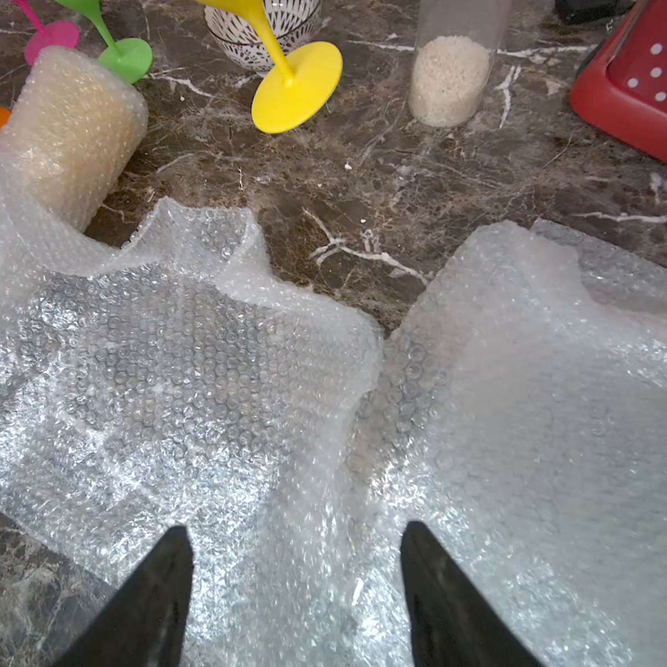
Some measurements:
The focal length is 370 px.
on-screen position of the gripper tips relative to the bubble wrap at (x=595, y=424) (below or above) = below
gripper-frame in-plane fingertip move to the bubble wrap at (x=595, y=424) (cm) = right: 20.0, down: 7.7
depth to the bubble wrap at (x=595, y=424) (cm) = 25.1
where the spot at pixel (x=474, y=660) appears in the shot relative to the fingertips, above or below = below
